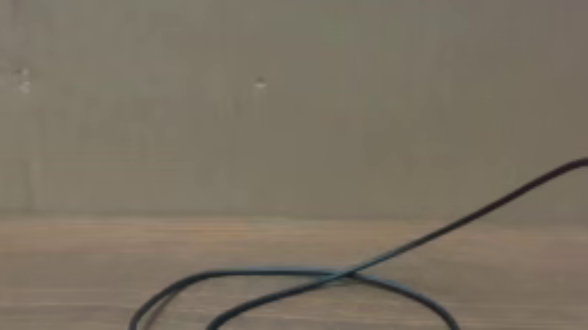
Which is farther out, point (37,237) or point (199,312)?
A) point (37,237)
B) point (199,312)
A
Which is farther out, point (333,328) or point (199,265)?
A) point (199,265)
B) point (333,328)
A
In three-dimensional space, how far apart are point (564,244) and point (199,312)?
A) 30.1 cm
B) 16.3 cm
A
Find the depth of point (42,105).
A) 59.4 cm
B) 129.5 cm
A
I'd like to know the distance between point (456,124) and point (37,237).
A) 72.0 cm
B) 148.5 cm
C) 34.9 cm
C
